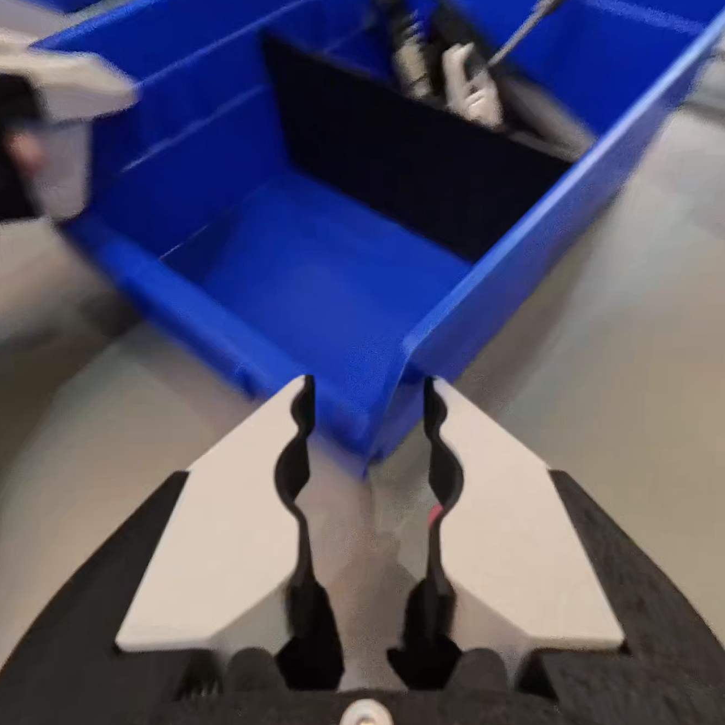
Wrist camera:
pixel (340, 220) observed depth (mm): 295
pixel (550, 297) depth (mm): 254
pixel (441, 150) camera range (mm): 232
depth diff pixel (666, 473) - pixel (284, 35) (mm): -96
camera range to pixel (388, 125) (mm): 245
